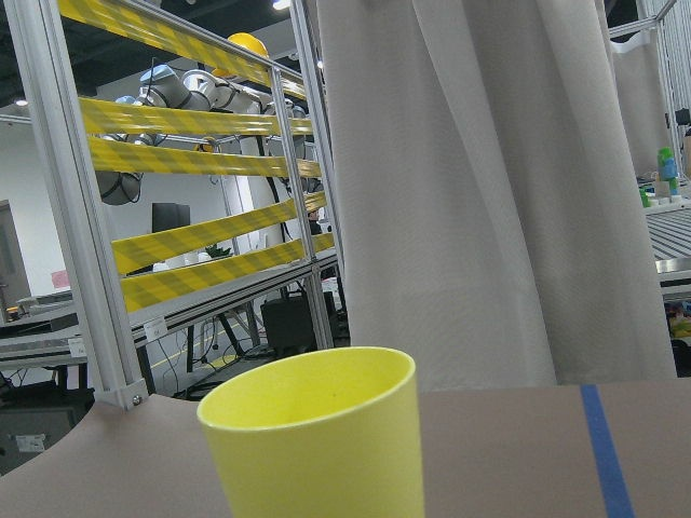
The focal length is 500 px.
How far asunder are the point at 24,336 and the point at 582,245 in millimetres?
1596

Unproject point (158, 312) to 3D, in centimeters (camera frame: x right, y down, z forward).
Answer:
(-53.4, 14.6, 142.8)

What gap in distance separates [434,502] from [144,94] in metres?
1.83

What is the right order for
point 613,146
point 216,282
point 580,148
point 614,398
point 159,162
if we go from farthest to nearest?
point 216,282, point 159,162, point 580,148, point 613,146, point 614,398

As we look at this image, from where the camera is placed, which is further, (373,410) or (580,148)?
(580,148)

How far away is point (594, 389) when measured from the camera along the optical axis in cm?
32.8

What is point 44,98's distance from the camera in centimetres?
41.6

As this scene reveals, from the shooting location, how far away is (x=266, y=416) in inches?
7.84

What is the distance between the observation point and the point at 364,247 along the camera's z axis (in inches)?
38.30

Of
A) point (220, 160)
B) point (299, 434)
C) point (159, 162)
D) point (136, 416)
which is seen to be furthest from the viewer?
point (220, 160)

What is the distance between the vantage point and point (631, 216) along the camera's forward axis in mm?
743

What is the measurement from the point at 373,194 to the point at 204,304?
82.6cm

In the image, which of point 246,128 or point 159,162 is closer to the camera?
point 159,162

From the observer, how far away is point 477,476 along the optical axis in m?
0.26

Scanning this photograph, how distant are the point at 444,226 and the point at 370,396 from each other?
2.521 ft

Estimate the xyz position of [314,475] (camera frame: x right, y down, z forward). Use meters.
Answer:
(-0.009, 0.061, 0.144)

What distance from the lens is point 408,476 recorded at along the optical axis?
162mm

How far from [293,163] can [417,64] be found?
1.38 m

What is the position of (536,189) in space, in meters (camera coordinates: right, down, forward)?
(0.333, -0.126, 0.877)

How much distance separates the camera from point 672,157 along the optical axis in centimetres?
157.0

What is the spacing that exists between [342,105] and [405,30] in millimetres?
184

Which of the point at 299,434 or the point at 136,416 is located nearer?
the point at 299,434

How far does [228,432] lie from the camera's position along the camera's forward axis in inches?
5.77
